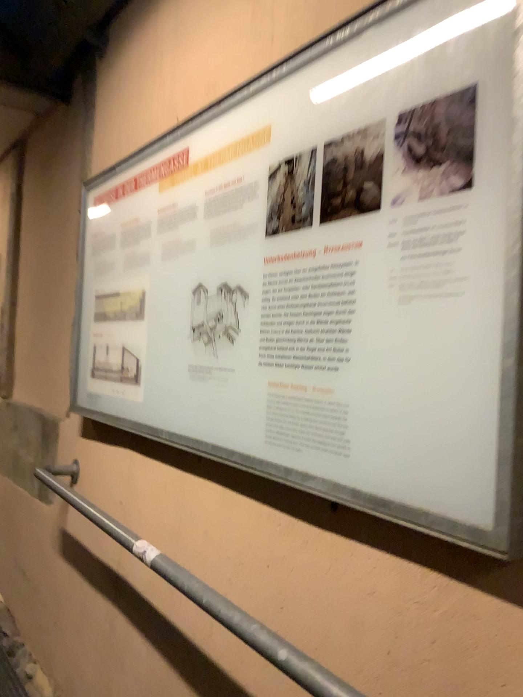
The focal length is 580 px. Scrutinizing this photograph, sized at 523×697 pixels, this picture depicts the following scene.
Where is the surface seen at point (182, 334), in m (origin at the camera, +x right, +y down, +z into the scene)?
(-0.22, -0.02, 1.60)

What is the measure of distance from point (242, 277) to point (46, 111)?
2237 millimetres

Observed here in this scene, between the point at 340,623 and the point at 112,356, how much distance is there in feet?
4.22

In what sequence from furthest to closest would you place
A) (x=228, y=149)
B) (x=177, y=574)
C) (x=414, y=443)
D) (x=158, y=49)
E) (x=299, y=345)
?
(x=158, y=49), (x=228, y=149), (x=177, y=574), (x=299, y=345), (x=414, y=443)

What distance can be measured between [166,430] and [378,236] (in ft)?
2.99

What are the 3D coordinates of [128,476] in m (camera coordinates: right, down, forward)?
(-0.44, 0.45, 1.90)

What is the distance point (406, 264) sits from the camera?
947 millimetres

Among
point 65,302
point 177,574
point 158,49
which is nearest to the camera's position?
point 177,574

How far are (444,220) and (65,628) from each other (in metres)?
2.19

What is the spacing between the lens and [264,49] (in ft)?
4.62

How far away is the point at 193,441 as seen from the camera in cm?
152

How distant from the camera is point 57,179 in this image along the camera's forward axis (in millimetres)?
3041

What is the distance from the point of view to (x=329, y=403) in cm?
108

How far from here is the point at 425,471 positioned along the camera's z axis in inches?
35.2

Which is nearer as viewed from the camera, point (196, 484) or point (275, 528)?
point (275, 528)

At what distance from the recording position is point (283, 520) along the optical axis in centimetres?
121

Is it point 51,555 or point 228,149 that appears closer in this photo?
point 228,149

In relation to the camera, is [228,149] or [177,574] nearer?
[177,574]

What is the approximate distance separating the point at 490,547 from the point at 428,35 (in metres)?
0.79

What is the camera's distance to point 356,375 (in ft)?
3.36

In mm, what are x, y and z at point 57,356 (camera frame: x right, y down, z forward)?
(-1029, 80, 2926)

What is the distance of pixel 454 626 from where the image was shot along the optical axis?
847 millimetres

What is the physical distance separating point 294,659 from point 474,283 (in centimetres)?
68
